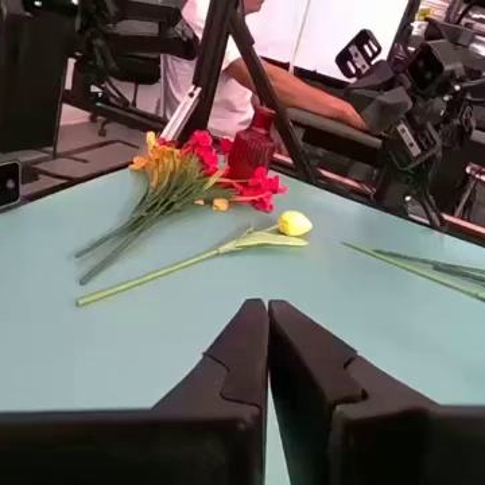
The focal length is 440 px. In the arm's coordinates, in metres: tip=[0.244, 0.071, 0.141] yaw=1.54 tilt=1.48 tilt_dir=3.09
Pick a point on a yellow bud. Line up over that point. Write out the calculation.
Yellow bud: at (295, 224)
Where the gripper would land: below the image
Error right in the image ~ 0.101 m
Error up in the image ~ 0.403 m
Image right, in the arm's axes = (cos(yaw), sin(yaw)) = (cos(1.54), sin(1.54)) = (0.031, 1.000)
Image up, in the arm's axes = (-sin(yaw), cos(yaw)) = (-1.000, 0.031)
Move = error right * image right + error up * image up = 0.101 * (0.031, 1.000) + 0.403 * (-1.000, 0.031) = (-0.400, 0.113) m
Target = tip + move = (0.244, 0.071) + (-0.400, 0.113) = (-0.156, 0.184) m
Distance to move = sqrt((-0.400)**2 + 0.113**2) = 0.416 m
Lined up before the move (within 0.02 m)? 0.416 >= 0.02, so no
